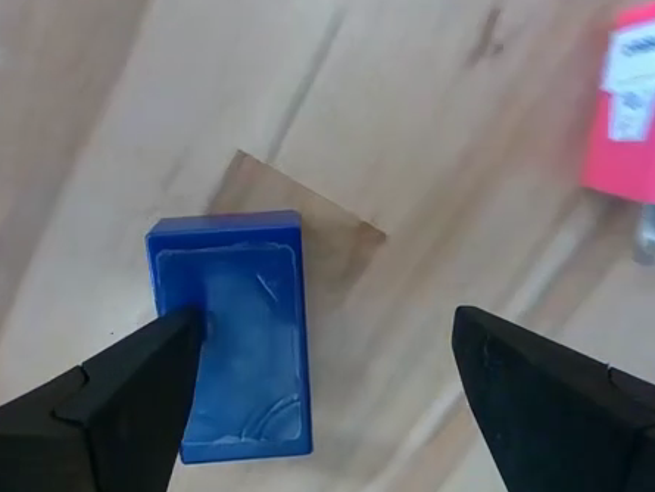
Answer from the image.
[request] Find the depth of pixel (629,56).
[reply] 4.1 inches
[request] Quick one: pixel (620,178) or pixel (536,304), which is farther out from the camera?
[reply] pixel (536,304)
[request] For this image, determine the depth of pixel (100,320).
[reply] 4.8 inches
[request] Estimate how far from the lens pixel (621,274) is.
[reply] 5.2 inches
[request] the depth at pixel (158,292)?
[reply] 4.1 inches
